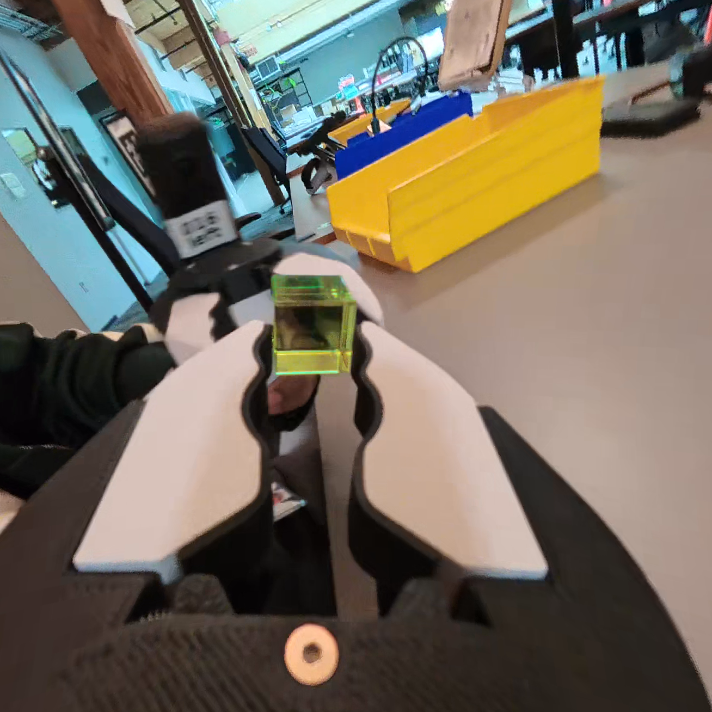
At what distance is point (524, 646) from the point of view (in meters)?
0.058

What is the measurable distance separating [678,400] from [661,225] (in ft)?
0.742

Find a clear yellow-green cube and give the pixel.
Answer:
(313, 324)

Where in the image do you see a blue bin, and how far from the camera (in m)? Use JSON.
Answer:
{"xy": [402, 129], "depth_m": 0.868}

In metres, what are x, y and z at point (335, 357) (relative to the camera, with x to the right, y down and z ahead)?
(-0.008, 0.000, 0.142)

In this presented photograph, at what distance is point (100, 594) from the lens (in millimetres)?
57

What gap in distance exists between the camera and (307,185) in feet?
3.924

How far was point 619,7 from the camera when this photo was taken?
221.6 centimetres

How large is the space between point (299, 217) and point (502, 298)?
0.727 m

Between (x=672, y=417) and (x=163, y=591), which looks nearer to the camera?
(x=163, y=591)

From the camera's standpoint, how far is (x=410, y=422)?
9.2 cm

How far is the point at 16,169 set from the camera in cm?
368.1

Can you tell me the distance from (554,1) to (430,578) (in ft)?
6.025

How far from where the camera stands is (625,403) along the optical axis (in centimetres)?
26.5

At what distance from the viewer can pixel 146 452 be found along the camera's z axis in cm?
7.8

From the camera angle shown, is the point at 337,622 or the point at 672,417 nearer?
the point at 337,622

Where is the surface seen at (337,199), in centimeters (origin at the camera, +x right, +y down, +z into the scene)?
(-3.2, -23.0, 64.0)

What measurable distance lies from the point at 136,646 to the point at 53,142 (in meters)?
0.835
